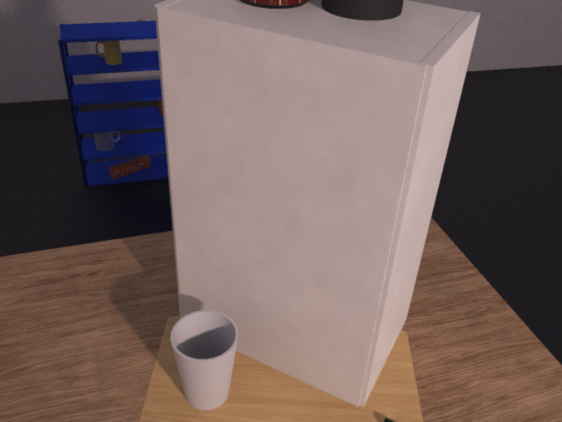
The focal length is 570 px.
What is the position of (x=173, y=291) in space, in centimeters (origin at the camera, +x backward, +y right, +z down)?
(-94.1, -17.6, 13.1)

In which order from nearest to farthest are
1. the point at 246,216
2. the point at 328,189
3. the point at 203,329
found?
the point at 328,189 → the point at 246,216 → the point at 203,329

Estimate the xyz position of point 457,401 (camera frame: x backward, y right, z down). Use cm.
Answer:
(-79.1, 24.3, 26.1)

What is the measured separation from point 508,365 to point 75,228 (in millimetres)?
1982

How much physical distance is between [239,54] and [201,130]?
0.113 metres

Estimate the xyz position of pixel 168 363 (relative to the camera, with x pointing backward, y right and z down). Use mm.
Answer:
(-821, -161, 218)

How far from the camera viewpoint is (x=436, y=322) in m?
0.911

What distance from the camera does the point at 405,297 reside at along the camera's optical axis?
32.08 inches

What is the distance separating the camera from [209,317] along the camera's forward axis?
75.6 centimetres

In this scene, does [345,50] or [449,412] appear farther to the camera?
[449,412]

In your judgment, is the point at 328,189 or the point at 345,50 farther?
the point at 328,189

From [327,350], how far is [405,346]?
0.175 m

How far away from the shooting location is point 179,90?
644 mm

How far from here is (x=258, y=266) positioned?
0.730m

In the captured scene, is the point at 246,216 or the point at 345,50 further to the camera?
the point at 246,216

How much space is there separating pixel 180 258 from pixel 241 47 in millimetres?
332

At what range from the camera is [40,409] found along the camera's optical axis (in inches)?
29.58

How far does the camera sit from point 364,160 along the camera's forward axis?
575 mm

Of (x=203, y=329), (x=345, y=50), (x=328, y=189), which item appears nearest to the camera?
(x=345, y=50)

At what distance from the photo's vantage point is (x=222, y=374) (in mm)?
720

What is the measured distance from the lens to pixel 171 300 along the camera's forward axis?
0.924m

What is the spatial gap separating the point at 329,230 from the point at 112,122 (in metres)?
2.151

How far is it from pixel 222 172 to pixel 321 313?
21.4 centimetres
